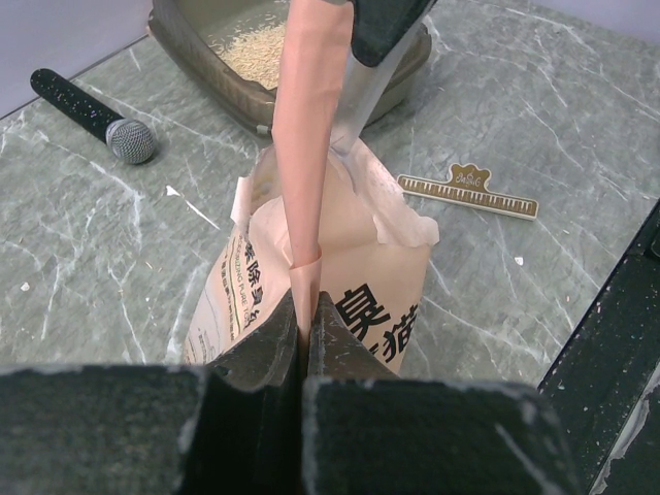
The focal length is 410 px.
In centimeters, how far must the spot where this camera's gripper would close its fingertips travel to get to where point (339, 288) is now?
2.2

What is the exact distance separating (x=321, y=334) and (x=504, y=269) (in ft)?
1.122

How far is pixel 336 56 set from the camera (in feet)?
0.338

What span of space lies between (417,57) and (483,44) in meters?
0.186

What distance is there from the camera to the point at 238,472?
52mm

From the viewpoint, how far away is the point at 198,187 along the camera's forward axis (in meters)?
0.469

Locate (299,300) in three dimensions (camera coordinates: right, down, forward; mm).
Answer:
(-9, 15, 121)

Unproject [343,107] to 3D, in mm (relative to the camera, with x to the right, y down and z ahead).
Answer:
(7, -70, 198)

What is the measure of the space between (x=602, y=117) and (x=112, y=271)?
0.596 m

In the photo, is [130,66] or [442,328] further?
[130,66]

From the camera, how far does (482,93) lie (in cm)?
52.4

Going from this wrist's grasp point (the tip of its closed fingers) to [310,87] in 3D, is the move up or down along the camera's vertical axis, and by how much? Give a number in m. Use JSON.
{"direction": "up", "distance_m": 0.060}

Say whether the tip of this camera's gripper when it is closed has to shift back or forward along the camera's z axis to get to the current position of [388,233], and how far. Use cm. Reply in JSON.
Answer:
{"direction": "forward", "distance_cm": 5.2}

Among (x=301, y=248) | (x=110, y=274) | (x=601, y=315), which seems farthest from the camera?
(x=110, y=274)

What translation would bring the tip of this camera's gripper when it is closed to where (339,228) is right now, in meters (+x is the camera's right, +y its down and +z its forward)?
(0.010, -0.027, 0.016)

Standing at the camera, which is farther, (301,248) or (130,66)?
(130,66)

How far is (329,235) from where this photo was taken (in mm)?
162

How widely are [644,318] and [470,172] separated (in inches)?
8.22

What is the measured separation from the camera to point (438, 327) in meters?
0.368

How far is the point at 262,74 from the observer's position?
1.790 ft

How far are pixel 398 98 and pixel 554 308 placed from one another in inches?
11.65

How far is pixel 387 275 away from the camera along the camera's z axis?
0.187m

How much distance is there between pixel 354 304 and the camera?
0.176m

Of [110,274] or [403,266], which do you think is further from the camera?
[110,274]

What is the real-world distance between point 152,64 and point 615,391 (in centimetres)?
68.9

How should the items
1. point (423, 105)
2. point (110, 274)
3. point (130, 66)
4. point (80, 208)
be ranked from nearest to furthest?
point (110, 274), point (80, 208), point (423, 105), point (130, 66)

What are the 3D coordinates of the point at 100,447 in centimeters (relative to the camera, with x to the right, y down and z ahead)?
(-1.7, 1.5, 3.0)
